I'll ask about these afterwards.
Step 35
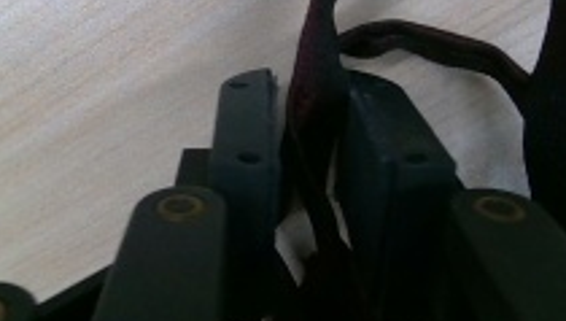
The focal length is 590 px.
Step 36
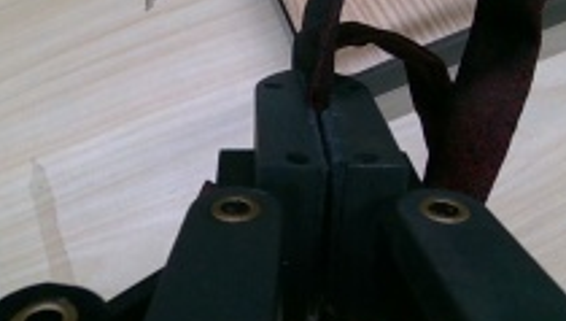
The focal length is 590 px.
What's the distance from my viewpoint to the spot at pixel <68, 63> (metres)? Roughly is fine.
0.30 m
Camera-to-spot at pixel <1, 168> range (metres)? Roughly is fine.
0.28 m
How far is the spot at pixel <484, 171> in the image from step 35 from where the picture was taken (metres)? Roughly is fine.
0.11 m
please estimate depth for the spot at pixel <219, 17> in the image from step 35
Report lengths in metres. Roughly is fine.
0.11 m
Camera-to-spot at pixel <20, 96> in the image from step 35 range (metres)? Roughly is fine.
0.12 m
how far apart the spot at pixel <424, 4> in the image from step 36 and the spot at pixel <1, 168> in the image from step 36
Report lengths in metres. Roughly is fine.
0.22 m
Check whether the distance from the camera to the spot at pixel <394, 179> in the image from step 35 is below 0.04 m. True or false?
false
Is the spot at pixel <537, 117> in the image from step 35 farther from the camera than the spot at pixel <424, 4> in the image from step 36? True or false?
false
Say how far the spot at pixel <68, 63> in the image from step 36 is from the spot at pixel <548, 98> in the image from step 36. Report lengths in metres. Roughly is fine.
0.23 m
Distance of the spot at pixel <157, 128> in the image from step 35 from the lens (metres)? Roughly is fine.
0.12 m
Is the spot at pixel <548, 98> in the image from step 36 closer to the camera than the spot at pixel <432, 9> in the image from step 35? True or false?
false
